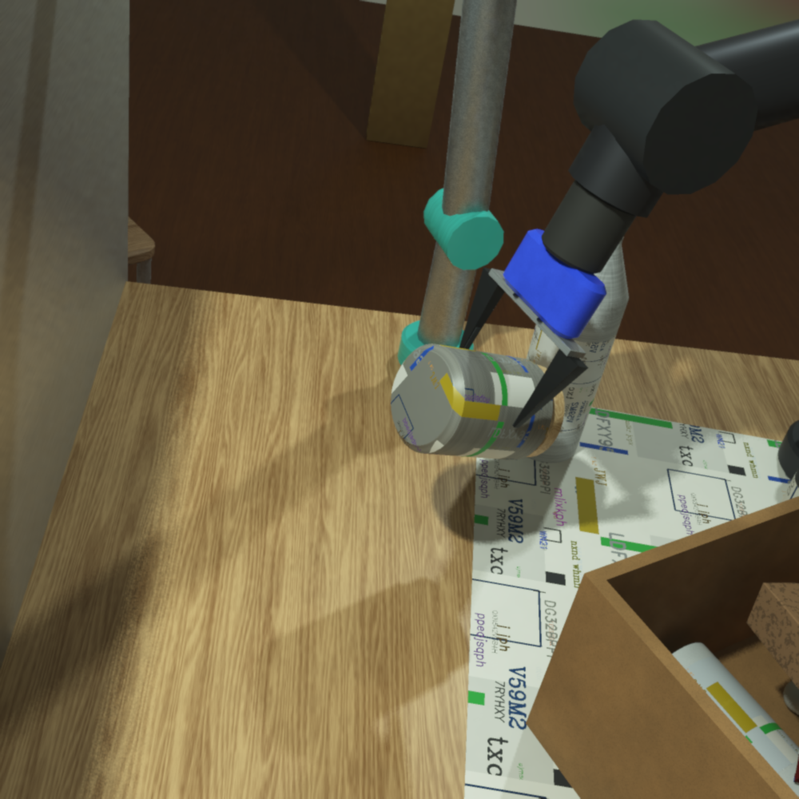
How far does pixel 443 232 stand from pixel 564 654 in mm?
461

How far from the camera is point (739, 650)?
90.7 centimetres

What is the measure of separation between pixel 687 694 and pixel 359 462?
45.2cm

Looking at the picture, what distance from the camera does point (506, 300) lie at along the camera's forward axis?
3.056 meters

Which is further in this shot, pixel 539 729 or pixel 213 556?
pixel 213 556

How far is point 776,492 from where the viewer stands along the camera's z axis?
1.093 m

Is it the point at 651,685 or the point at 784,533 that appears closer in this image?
the point at 651,685

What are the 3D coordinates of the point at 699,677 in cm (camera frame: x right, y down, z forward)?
(22.6, 20.9, 79.3)

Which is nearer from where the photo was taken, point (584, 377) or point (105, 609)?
point (105, 609)

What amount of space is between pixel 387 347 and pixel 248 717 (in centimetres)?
51.1

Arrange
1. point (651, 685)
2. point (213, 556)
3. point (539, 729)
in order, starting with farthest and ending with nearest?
point (213, 556)
point (539, 729)
point (651, 685)

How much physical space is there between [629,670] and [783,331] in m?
2.705

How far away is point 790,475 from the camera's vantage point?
43.63 inches

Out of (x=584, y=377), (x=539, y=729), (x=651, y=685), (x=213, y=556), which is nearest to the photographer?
(x=651, y=685)

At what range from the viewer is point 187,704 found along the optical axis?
0.780 metres

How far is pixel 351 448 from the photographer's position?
1040 millimetres

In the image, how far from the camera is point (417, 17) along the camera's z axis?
3502 mm

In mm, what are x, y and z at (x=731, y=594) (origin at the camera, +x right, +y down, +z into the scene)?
(264, 155, 840)

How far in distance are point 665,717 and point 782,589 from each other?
0.156 m

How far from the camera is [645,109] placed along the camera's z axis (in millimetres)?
693

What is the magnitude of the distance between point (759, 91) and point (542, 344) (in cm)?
34.1

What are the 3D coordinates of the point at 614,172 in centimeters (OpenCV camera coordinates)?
(14.9, -15.8, 73.3)

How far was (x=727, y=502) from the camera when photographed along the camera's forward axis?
106.7 cm
